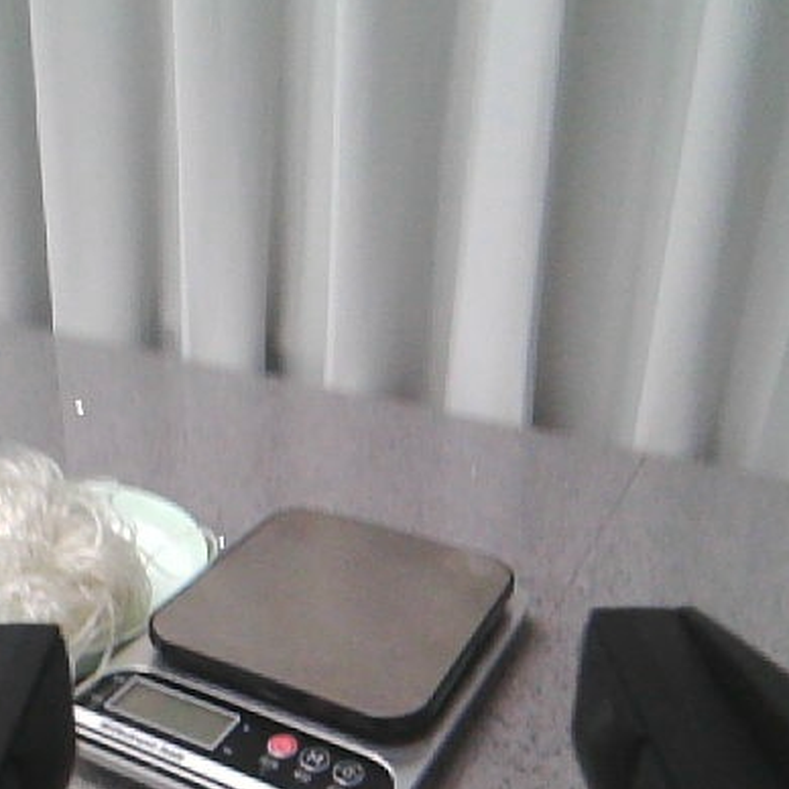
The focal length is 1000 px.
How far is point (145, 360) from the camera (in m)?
0.861
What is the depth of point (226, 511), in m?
0.624
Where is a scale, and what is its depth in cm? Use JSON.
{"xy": [291, 698], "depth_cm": 41.9}
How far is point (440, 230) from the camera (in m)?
0.797
